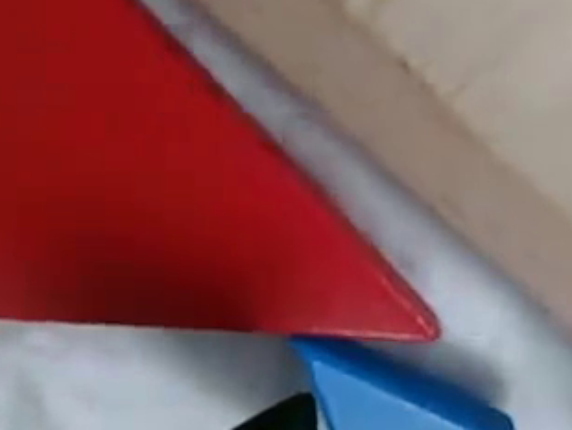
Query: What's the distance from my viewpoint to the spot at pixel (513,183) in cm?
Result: 10.5
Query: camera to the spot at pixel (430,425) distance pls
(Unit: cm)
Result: 10.9
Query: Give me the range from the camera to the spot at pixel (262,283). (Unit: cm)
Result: 10.7
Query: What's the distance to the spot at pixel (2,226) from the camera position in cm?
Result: 10.7
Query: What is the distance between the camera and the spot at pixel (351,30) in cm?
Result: 10.1
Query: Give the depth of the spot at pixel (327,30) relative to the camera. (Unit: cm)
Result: 10.1
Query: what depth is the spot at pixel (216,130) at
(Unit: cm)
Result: 10.2
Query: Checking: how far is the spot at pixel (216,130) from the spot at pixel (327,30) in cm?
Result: 1.8
